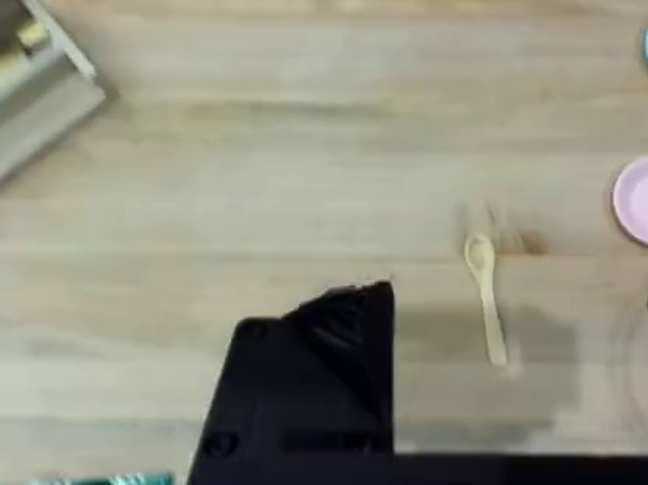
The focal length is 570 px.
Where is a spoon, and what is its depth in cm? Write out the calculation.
Position in the image: (481, 253)
Endpoints: (477, 234), (493, 364)
Size in pixels = √((493 − 477)² + (364 − 234)²) = 131 px
True size ≈ 10.9 cm
Depth = focal length × true size / size in pixels = 570 × 10.9 / 131 = 47.4 cm
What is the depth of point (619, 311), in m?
0.473
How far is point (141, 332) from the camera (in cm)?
46.9
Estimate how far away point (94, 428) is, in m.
0.457
